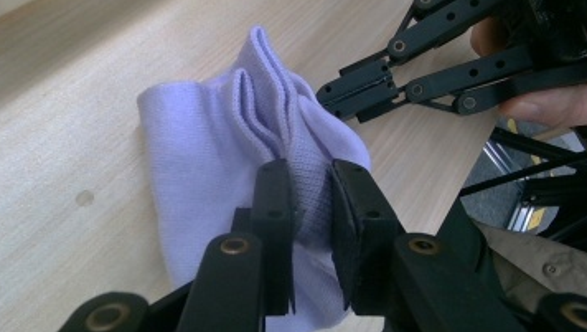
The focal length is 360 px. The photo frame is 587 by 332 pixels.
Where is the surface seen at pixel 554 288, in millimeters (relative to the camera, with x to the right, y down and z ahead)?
(222, 104, 314)

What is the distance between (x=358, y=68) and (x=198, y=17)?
3.15 inches

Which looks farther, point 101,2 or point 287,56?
point 287,56

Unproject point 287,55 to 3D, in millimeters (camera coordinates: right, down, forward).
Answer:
(-3, -59, 190)

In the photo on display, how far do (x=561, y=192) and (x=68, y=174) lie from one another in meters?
1.717

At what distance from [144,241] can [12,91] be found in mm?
76

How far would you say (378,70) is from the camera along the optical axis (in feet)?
0.537

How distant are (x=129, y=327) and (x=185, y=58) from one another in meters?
0.136

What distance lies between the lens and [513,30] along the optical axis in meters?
0.159

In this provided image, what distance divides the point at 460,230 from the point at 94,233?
11.14 inches

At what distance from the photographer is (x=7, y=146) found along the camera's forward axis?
12.6 cm

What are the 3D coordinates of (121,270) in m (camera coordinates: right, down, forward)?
(-0.068, 0.041, 0.138)

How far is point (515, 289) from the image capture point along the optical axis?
330 mm

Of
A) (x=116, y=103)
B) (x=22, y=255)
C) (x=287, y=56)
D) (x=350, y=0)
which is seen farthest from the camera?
(x=350, y=0)

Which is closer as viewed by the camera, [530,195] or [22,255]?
[22,255]

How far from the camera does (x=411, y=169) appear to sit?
8.66 inches

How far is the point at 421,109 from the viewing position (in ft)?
0.762

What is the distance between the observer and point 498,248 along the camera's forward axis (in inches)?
14.05

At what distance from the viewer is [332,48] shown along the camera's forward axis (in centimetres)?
20.6

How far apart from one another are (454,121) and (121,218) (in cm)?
21.2

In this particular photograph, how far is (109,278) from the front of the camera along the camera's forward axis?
0.446 ft

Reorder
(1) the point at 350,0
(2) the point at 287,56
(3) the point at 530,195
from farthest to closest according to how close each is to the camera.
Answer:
(3) the point at 530,195, (1) the point at 350,0, (2) the point at 287,56

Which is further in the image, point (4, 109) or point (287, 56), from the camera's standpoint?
point (287, 56)
